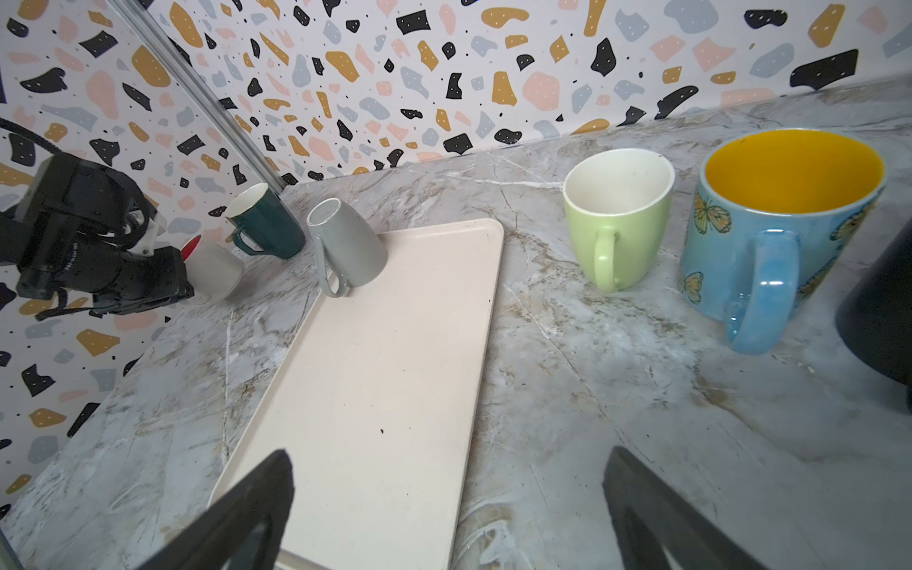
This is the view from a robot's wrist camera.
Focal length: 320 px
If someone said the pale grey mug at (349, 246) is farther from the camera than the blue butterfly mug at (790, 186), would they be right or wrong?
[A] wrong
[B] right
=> [B] right
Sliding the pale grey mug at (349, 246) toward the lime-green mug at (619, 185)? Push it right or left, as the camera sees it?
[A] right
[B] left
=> [A] right
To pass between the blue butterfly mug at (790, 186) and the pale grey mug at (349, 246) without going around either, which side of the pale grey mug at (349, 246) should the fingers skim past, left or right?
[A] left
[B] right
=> [B] right
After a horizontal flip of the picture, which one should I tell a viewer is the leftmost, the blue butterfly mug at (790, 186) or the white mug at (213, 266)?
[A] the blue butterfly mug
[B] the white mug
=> [A] the blue butterfly mug
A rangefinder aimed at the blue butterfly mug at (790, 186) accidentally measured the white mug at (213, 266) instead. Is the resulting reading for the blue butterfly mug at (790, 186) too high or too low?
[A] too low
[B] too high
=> [B] too high
